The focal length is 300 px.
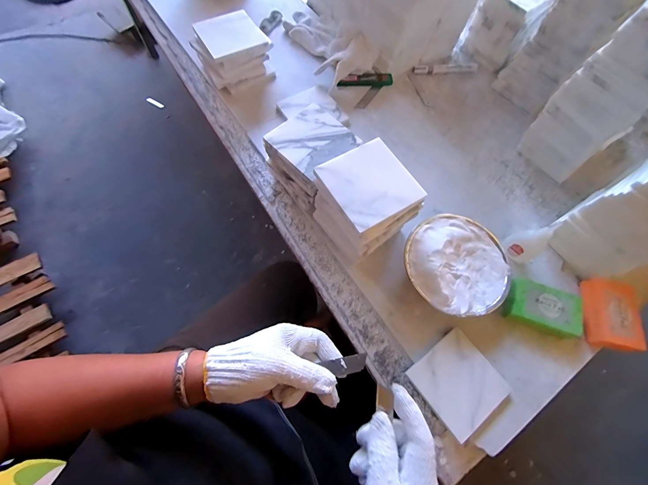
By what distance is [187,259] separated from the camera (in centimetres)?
134.5

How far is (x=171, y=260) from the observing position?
52.35 inches

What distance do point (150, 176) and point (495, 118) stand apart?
5.147ft

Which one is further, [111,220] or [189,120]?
[189,120]

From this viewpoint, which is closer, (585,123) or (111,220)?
(585,123)

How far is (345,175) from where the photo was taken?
0.362 m

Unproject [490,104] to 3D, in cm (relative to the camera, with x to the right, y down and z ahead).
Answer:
(34.7, -28.8, 62.7)

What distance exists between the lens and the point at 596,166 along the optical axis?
577 mm

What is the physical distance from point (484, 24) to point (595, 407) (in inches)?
61.36

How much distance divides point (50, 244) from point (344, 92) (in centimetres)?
148.2

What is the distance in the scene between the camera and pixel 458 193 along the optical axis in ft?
1.749

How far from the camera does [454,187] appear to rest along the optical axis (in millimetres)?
538

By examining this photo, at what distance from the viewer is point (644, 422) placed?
3.753 ft

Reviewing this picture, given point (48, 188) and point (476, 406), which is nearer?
point (476, 406)

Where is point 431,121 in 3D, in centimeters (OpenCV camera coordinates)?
(21.5, -24.0, 59.7)

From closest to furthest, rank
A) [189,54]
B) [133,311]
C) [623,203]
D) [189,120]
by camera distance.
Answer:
1. [623,203]
2. [189,54]
3. [133,311]
4. [189,120]

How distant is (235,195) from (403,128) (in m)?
1.028

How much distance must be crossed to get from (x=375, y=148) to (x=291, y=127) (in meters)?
0.129

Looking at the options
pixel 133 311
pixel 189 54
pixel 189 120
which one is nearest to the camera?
pixel 189 54

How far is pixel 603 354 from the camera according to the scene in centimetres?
134.1

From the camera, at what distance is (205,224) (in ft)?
4.588

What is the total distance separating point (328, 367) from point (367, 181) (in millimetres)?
218

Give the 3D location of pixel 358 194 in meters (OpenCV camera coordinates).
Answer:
(0.041, -0.057, 0.353)
